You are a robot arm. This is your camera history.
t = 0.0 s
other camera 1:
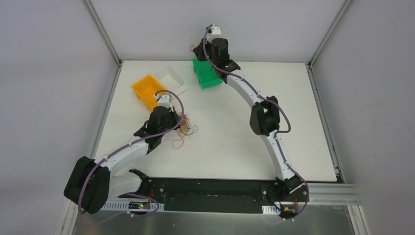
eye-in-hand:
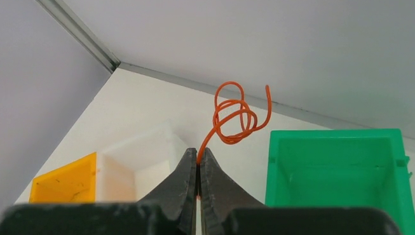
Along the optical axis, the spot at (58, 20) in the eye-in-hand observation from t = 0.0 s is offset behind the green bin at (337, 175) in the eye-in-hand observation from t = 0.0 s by 21.7 centimetres.
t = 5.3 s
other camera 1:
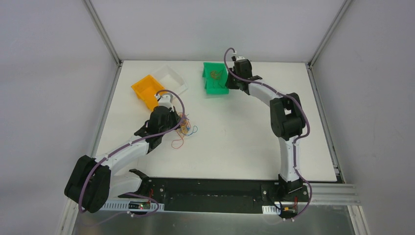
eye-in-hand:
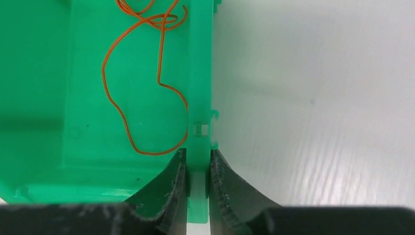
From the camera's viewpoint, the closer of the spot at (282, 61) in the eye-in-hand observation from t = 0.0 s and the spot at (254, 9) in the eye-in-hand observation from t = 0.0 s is the spot at (254, 9) in the eye-in-hand observation from t = 0.0 s.
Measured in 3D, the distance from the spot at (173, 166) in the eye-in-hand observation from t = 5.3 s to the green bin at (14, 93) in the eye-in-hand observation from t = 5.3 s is 11.5 centimetres.
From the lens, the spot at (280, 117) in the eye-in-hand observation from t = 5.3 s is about 19.1 centimetres away.
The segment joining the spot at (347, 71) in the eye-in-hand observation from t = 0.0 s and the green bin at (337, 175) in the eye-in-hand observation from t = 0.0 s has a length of 12.0 centimetres.
